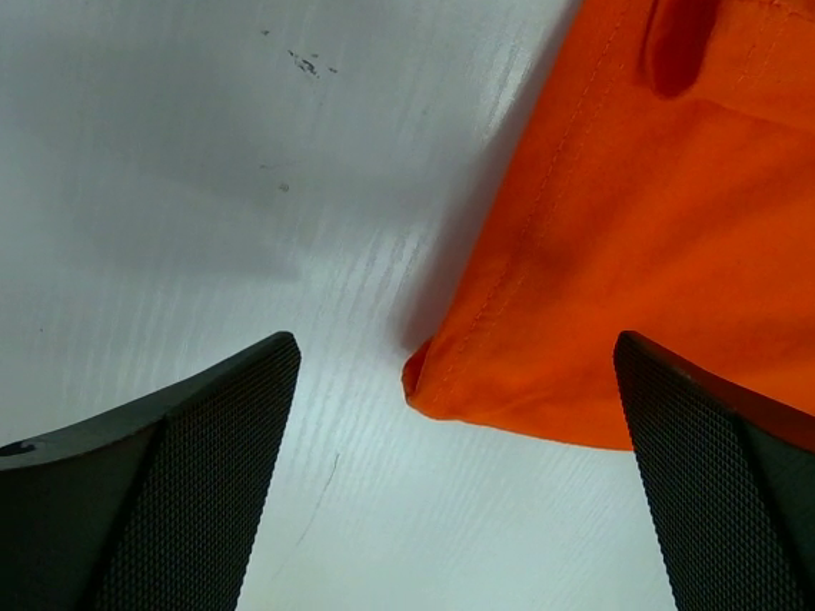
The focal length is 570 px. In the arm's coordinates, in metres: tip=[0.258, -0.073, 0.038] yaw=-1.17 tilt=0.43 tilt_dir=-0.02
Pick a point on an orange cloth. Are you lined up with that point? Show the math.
Orange cloth: pixel (707, 196)
Where the gripper would land: (417, 291)
Error right in the image ≈ 0.091 m
Error up in the image ≈ 0.029 m
Image right, in the arm's axes = (cos(yaw), sin(yaw)) = (cos(-1.17), sin(-1.17)) = (0.390, -0.921)
Image up, in the arm's axes = (-sin(yaw), cos(yaw)) = (0.921, 0.390)
Move = error right × image right + error up × image up = 0.091 × (0.390, -0.921) + 0.029 × (0.921, 0.390) = (0.062, -0.073) m
New position = tip + move = (0.258, -0.073) + (0.062, -0.073) = (0.320, -0.146) m
Distance to move = √(0.062² + (-0.073)²) = 0.096 m
Lined up (within 0.02 m)? 0.096 ≥ 0.02, so no
